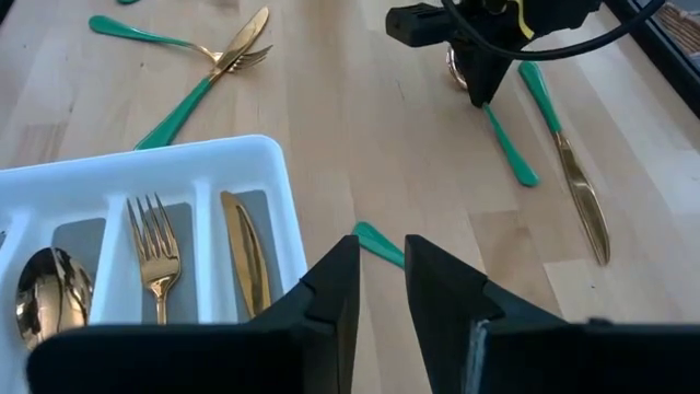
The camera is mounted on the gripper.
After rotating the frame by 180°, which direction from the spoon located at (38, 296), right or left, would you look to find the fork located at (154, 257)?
left
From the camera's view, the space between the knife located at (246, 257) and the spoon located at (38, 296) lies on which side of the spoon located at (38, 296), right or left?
right
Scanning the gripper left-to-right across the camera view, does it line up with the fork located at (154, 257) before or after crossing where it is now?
before
